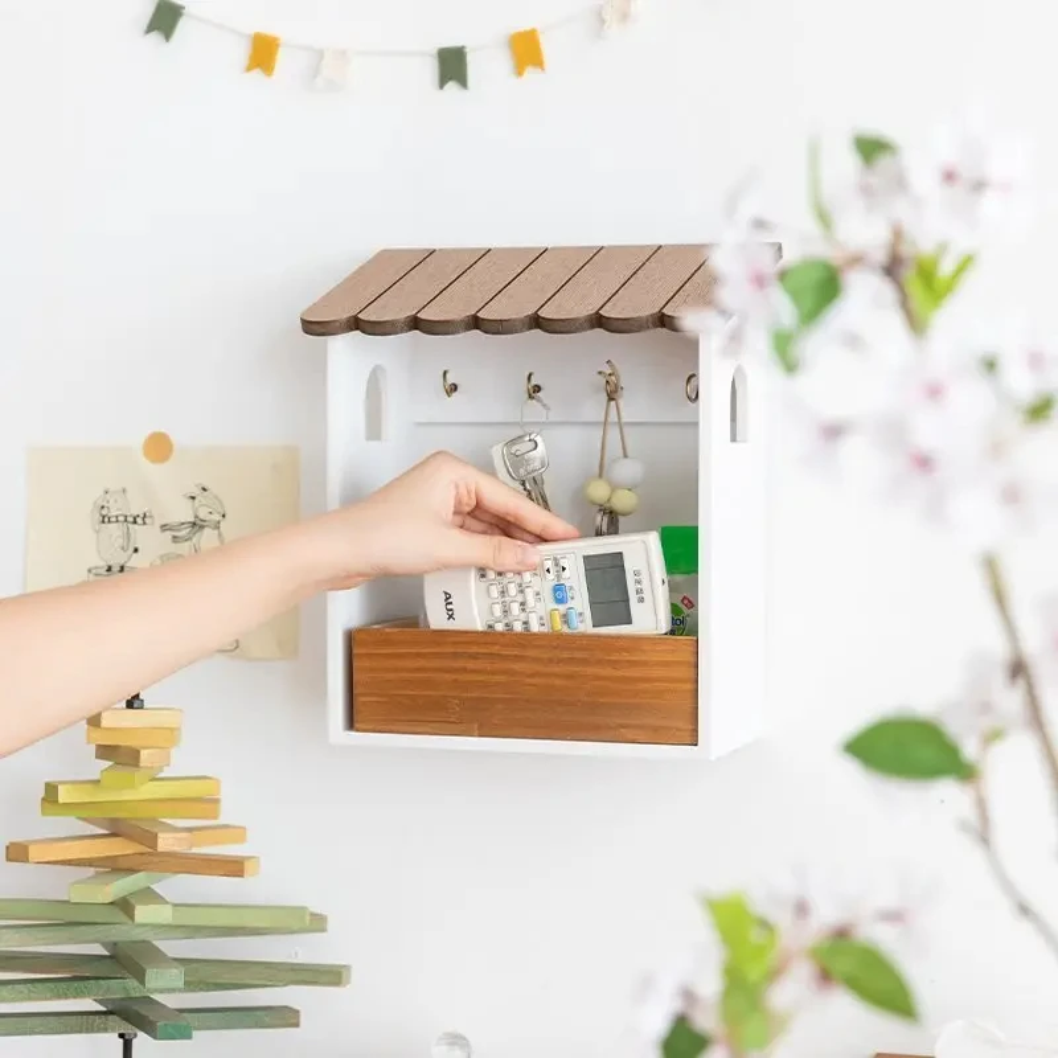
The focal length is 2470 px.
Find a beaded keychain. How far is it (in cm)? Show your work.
Location: (618, 471)
Opposite edges: (612, 361), (612, 534)
Size in pixels = 534 - 361 = 173 px
Real size: about 9.9 cm
Distance = focal length * real size / size in pixels = 2470 * 9.9 / 173 = 141.3 cm
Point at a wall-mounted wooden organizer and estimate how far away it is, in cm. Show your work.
Location: (484, 413)
Opposite edges: (500, 250), (599, 750)
Size in pixels = sqrt((599 - 500)^2 + (750 - 250)^2) = 510 px
Real size: about 28.5 cm
Distance = focal length * real size / size in pixels = 2470 * 28.5 / 510 = 138.0 cm
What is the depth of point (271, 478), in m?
1.52
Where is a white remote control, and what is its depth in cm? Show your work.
Location: (561, 591)
Opposite edges: (426, 605), (664, 581)
Size in pixels = sqrt((664 - 426)^2 + (605 - 581)^2) = 239 px
Real size: about 13.0 cm
Distance = focal length * real size / size in pixels = 2470 * 13.0 / 239 = 134.4 cm
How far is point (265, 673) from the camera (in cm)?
153.4
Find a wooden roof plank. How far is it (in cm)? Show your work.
Location: (474, 291)
Opposite edges: (422, 331), (541, 246)
Size in pixels = sqrt((541 - 422)^2 + (331 - 246)^2) = 146 px
Real size: about 8.2 cm
Distance = focal length * real size / size in pixels = 2470 * 8.2 / 146 = 138.7 cm
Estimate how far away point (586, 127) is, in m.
1.46
